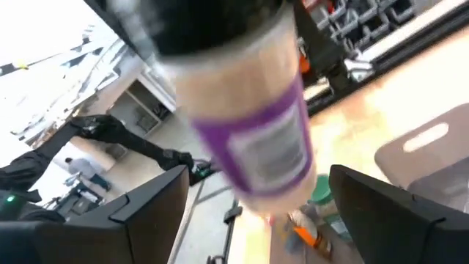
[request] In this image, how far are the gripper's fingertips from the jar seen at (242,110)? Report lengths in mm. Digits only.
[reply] 48
